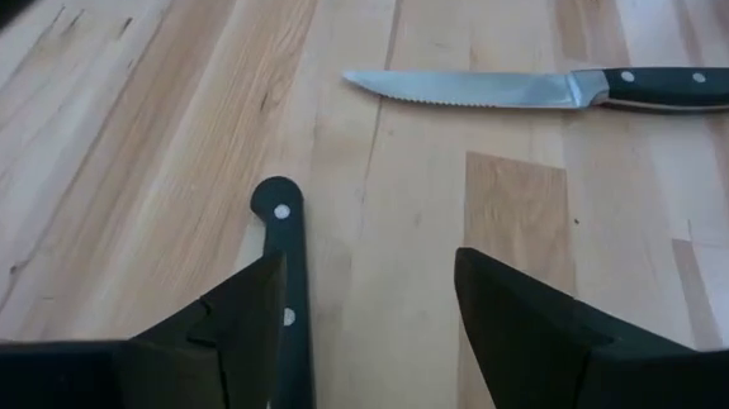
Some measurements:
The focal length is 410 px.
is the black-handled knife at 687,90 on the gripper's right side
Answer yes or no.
yes
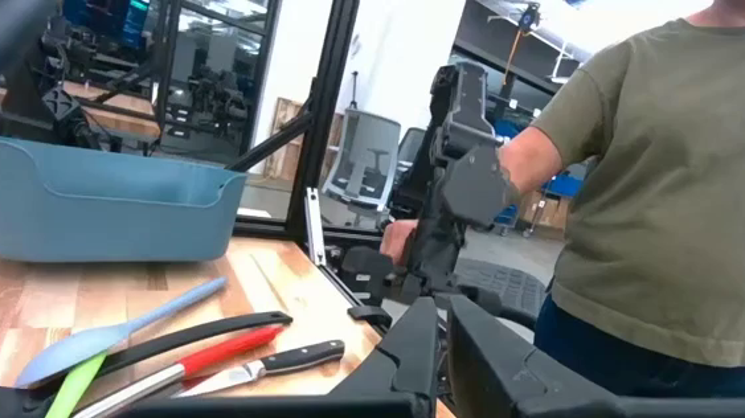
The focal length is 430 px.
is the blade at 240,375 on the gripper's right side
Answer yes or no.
no
